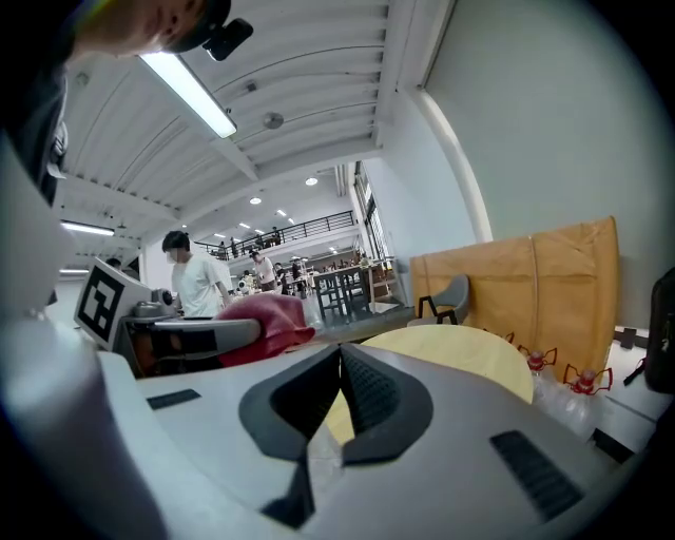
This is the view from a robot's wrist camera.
### Work out which of the point at x=449, y=139 and the point at x=399, y=251 is closer to the camera. Tell me briefly.
That would be the point at x=449, y=139.

### Tell me: the point at x=302, y=242 or the point at x=367, y=282, which is nearer the camera? Tell me briefly.
The closer one is the point at x=367, y=282.

### Give the depth of the point at x=368, y=156 relative to the camera. [centimeters] Tell me briefly.
221 cm from the camera.

### When you look at this photo, can you tell me which of the two, the point at x=340, y=249 or the point at x=269, y=158, is positioned farther away from the camera that took it? Tell me briefly.
The point at x=340, y=249 is farther.

### Kindly provide the distance between the point at x=269, y=158 and the point at x=367, y=282. [centimeters] Tell me briefly.
About 257 cm apart.

### Estimate the true distance between the point at x=302, y=242 and the point at x=340, y=249. [centimeters] Tell me briefly.
Approximately 113 cm.

### Taking depth into account, what's the distance between the point at x=368, y=156 and the point at x=399, y=251? [centimeters] Tell me briefly.
The distance is about 167 cm.

